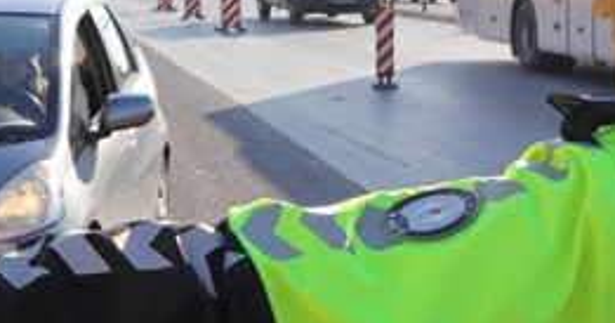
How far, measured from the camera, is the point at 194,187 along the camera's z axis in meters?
11.4

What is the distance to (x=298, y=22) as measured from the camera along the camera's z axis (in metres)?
37.5

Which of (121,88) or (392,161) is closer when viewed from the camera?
(121,88)

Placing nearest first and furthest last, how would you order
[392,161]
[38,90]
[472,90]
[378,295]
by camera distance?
[378,295] → [38,90] → [392,161] → [472,90]

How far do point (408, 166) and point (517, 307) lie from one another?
11.5 metres

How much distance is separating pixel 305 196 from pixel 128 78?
9.63 ft

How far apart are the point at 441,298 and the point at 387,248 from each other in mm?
70

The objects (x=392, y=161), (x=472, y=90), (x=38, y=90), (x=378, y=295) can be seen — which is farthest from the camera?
(x=472, y=90)

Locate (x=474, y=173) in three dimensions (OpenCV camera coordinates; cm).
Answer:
(130, 9, 1228)

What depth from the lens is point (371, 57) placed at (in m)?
26.3

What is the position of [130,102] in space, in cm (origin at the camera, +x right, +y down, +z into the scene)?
(-77, -26, 689)

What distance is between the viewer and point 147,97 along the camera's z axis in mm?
6942

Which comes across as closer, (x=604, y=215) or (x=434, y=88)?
(x=604, y=215)

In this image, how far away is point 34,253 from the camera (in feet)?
4.85

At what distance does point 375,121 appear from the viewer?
1641 centimetres

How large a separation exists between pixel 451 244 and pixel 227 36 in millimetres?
31416

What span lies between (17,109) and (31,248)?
5.47 metres

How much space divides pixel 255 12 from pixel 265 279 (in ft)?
143

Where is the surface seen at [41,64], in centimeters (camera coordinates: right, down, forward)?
(-121, -44, 716)

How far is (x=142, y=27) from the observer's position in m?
36.0

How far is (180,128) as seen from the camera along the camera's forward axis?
609 inches

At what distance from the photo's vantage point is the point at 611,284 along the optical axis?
1.40m

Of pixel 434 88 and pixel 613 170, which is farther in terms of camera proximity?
pixel 434 88
